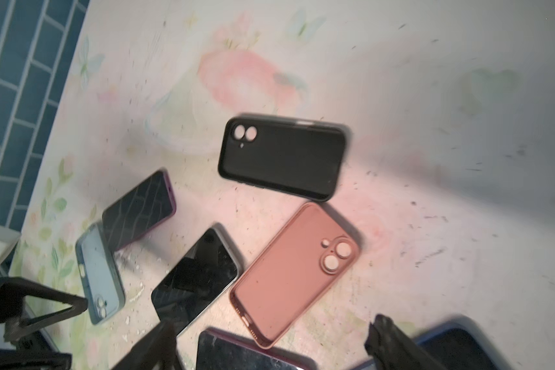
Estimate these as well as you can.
**Question:** Between the pink phone case at 311,251 and the blue-edged phone at 103,289, which sits closer to the robot's fingertips?
**Answer:** The pink phone case.

**Question:** Is the shortest distance from the black case at 291,161 to the gripper's pointing ray at most 0.02 meters? Yes or no?
**Answer:** No.

**Question:** so is the purple phone at 146,205 within 0.2 meters of the fingertips in a straight line or what? Yes or no?
**Answer:** No.

**Question:** Does a forward move of 0.3 meters take the gripper's fingertips past the black case at 291,161? Yes or no?
**Answer:** Yes.

